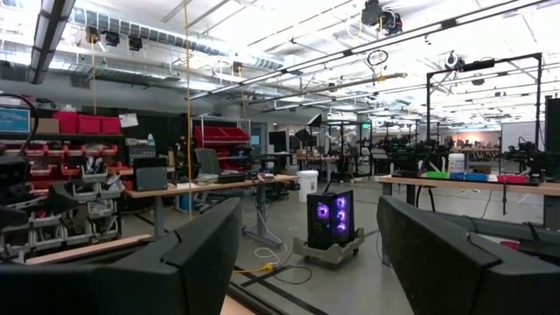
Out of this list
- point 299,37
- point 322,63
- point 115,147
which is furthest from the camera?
point 322,63

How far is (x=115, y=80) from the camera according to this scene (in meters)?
4.29

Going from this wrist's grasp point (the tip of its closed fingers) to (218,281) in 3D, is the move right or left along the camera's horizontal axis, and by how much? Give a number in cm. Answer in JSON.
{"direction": "left", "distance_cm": 2.8}

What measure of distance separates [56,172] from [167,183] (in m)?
0.72

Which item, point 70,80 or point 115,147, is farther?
point 70,80

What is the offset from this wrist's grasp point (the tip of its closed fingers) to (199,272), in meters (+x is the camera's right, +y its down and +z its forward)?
(-0.030, 0.008, -0.043)

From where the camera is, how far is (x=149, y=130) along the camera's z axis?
4294mm

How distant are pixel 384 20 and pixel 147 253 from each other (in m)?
3.82

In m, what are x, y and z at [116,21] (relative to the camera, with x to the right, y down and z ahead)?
(-1.754, -1.467, 2.992)

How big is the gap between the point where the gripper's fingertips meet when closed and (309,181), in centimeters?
395.8

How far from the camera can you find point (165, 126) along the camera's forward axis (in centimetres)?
442.9

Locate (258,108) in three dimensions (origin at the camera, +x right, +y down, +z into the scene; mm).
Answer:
(-387, -862, 4907)

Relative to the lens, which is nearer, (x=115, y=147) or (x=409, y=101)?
(x=115, y=147)

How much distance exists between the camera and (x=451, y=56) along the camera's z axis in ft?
12.82

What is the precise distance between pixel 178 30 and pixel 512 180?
139.12 inches

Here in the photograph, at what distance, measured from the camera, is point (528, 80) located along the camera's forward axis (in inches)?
144.98

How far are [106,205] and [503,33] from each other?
462.1 centimetres

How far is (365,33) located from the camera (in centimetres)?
366.2

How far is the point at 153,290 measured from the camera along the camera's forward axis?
0.05m

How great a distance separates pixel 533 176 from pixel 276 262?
1.83 metres

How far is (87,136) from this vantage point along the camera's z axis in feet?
5.76

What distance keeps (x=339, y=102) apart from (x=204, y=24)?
2.54 m

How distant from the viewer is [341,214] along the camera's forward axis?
8.036ft

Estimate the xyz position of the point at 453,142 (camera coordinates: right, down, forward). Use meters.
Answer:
(2.555, -0.244, 4.152)

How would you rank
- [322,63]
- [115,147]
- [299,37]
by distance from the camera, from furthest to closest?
[322,63]
[299,37]
[115,147]

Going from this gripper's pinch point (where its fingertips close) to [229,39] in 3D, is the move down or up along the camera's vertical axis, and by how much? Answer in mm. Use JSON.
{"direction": "up", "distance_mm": 1678}
